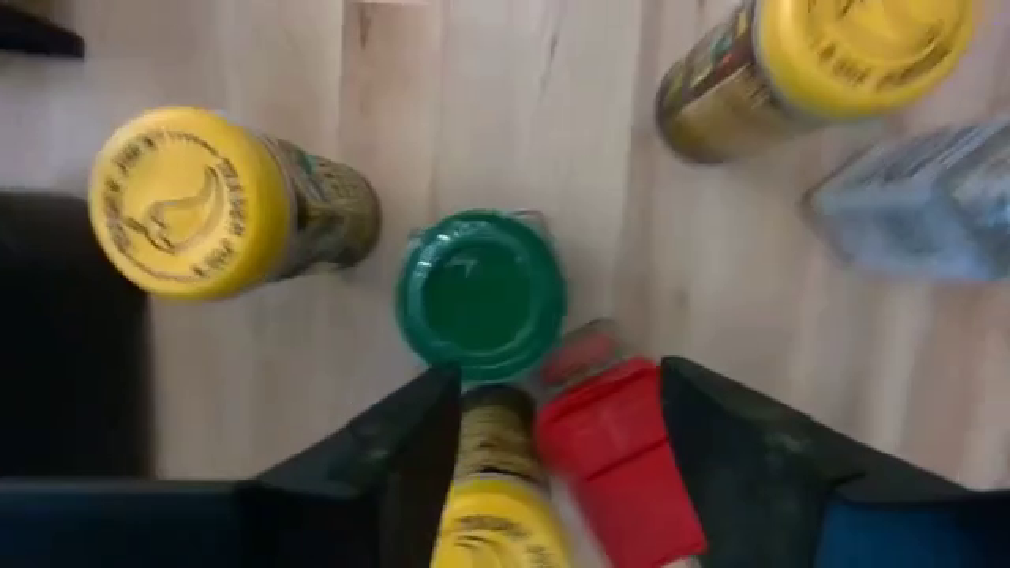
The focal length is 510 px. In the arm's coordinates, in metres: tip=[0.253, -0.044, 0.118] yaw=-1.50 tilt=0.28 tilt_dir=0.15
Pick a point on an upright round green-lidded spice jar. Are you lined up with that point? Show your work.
Upright round green-lidded spice jar: pixel (478, 295)
Spot straight below the gripper: (549, 350)
Gap right in the image ≈ -0.019 m
Gap up in the image ≈ 0.015 m
Image right, in the arm's axes = (cos(yaw), sin(yaw)) = (cos(-1.50), sin(-1.50)) = (0.071, -0.997)
Image up, in the arm's axes = (-sin(yaw), cos(yaw)) = (0.997, 0.071)
Move = gap right × image right + gap up × image up = -0.019 × (0.071, -0.997) + 0.015 × (0.997, 0.071) = (0.014, 0.020) m
Target = tip + move = (0.253, -0.044) + (0.014, 0.020) = (0.267, -0.024) m
Distance to move = √(0.014² + 0.020²) = 0.024 m
Lined up (within 0.02 m)? 0.024 ≥ 0.02, so no
